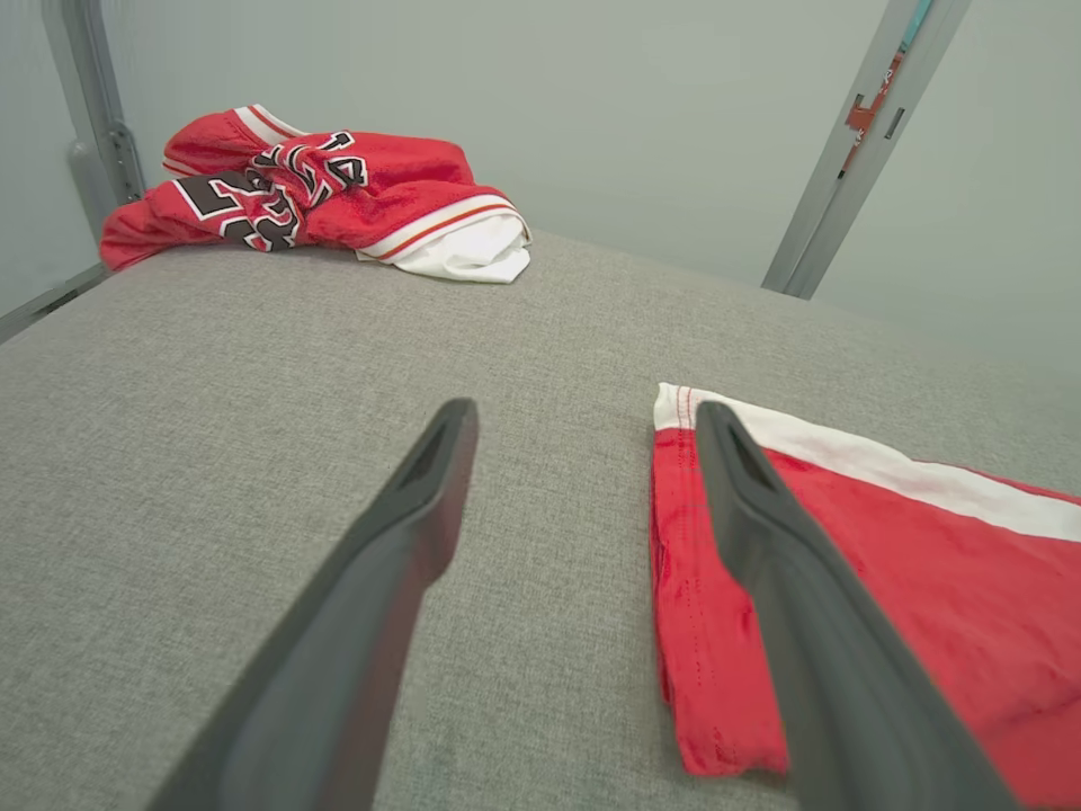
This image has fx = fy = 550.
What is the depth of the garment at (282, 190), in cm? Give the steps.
Actual size: about 22.5 cm
Opposite edges: (156, 187), (504, 197)
Size in pixels = sqrt((504 - 156)^2 + (197 - 187)^2) = 348 px
Depth = focal length * actual size / size in pixels = 550 * 22.5 / 348 = 35.6 cm
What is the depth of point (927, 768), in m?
0.051
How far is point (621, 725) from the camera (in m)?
0.183
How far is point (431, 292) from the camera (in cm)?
34.9
